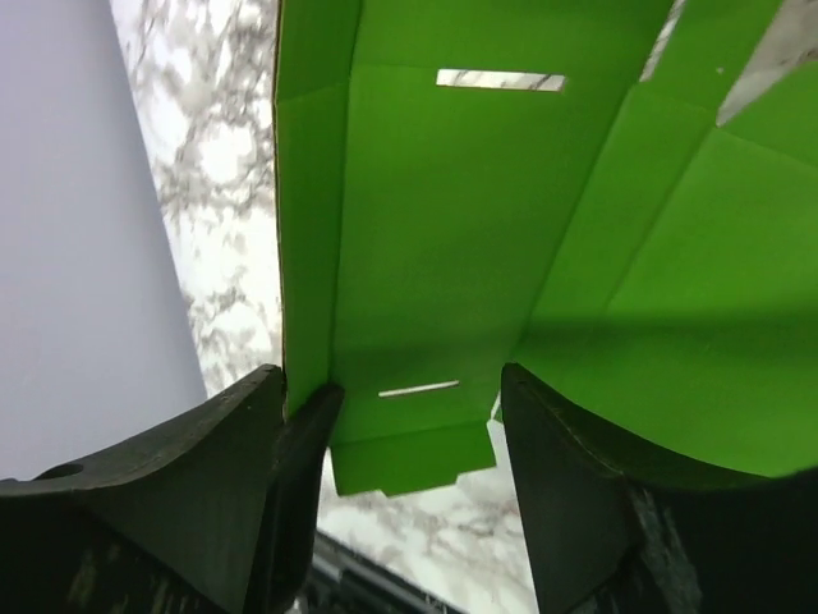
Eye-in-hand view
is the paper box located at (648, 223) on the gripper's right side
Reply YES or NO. YES
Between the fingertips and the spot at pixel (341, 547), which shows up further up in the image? the fingertips
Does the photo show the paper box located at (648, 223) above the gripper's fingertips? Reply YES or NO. YES
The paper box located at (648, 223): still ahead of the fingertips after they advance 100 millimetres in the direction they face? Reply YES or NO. NO
